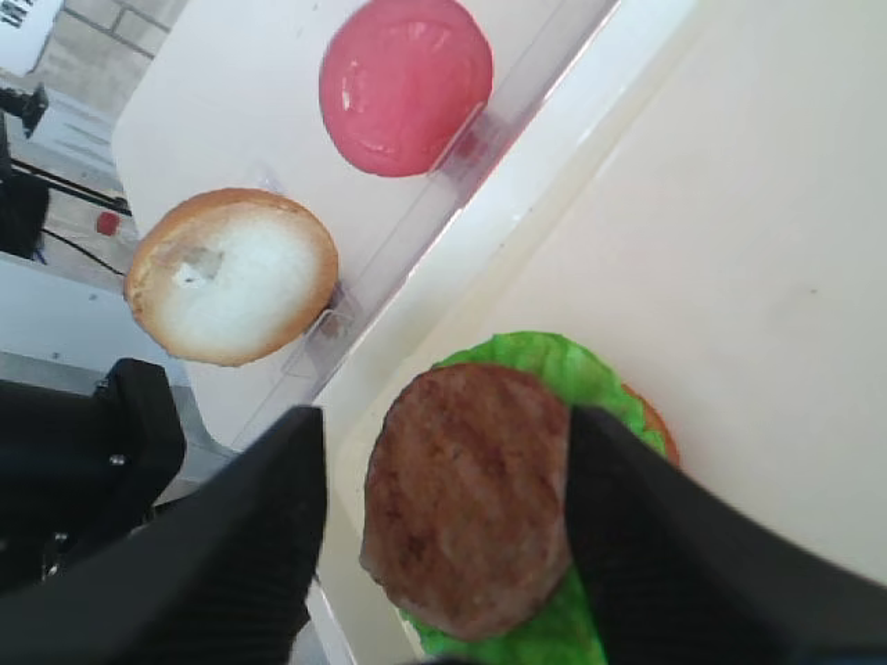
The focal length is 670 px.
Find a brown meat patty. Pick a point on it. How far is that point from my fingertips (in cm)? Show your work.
Where the fingertips would meet: at (444, 449), depth ≈ 12.2 cm
Brown meat patty: at (466, 550), depth ≈ 21.7 cm
Forward = object depth - fingertip depth = 21.7 - 12.2 = 9.5 cm
Right of the fingertips ≈ 0.7 cm
Down from the fingertips ≈ 5.1 cm
Distance = sqrt(forward^2 + right^2 + down^2) = sqrt(9.5^2 + 0.7^2 + 5.1^2) = 10.8 cm
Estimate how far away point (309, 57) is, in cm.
45.1
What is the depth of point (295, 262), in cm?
33.4
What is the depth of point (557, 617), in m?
0.21
